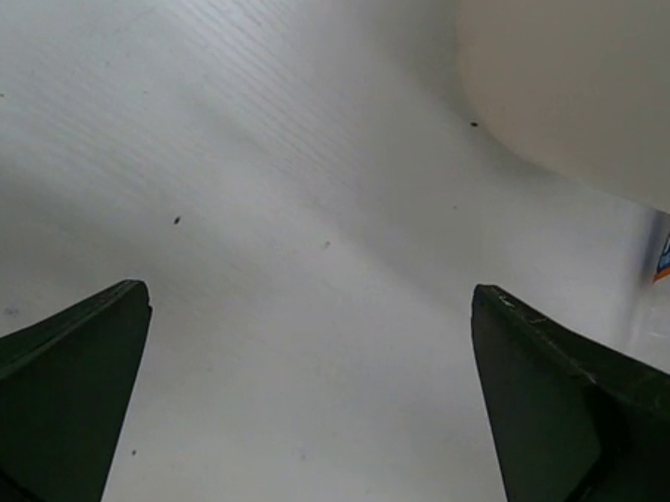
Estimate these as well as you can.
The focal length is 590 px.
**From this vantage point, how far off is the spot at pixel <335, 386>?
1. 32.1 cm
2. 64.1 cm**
1. 32.1 cm

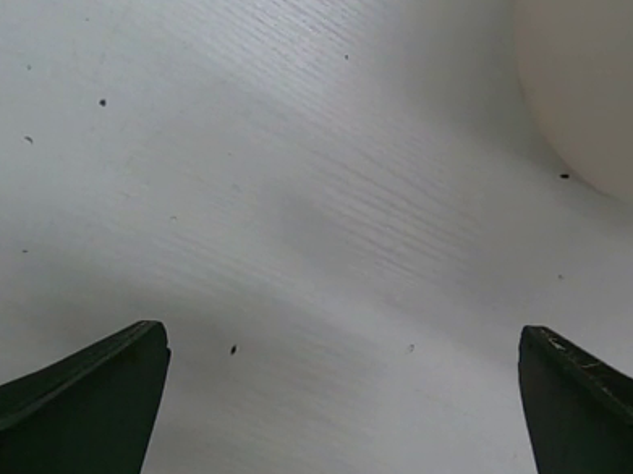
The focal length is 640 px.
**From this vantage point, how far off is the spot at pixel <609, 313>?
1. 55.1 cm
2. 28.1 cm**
2. 28.1 cm

